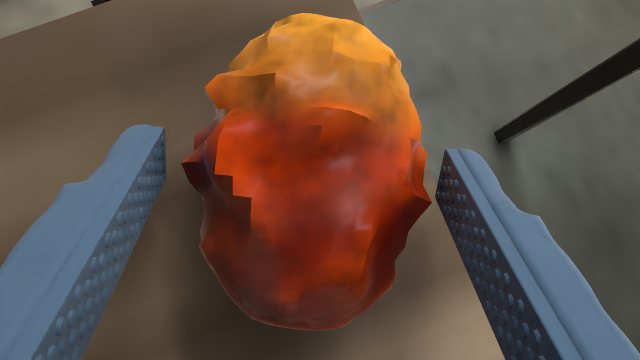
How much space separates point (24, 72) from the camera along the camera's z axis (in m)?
0.191

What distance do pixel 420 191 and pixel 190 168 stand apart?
6.3cm

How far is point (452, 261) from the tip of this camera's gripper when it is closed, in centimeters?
6.4

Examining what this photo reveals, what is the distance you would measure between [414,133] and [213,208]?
0.182ft

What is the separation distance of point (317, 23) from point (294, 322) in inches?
3.11

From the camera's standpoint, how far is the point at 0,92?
0.622 ft

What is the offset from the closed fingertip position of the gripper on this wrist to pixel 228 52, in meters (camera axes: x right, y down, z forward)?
(-0.027, -0.039, 0.029)

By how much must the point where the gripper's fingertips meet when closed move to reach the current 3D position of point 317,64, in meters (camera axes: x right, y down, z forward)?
(0.004, -0.024, -0.026)

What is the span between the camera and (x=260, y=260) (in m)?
0.137

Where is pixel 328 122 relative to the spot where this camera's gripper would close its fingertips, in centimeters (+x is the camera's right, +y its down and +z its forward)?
(0.6, -0.8, -3.8)

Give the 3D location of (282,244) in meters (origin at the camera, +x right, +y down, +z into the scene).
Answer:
(-0.009, 0.015, 0.135)

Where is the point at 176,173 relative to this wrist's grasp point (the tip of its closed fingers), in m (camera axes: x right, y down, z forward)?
(-0.044, 0.003, 0.022)

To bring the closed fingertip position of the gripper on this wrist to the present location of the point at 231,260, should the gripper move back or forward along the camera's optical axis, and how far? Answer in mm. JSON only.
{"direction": "back", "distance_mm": 27}

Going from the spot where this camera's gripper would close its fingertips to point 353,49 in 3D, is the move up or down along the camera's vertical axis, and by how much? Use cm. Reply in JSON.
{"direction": "up", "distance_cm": 2.9}

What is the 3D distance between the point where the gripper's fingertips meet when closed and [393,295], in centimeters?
5.6

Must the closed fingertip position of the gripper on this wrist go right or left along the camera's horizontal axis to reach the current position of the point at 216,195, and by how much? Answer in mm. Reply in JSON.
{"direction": "left", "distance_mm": 22}

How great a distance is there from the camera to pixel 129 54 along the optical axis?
0.195 meters

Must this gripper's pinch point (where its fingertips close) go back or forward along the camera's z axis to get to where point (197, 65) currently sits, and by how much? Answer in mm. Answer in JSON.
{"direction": "forward", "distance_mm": 28}

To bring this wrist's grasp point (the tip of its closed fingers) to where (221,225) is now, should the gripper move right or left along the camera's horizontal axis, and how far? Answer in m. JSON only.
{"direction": "left", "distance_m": 0.020}

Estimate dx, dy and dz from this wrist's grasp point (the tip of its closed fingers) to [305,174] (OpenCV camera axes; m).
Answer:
(0.001, 0.004, -0.033)
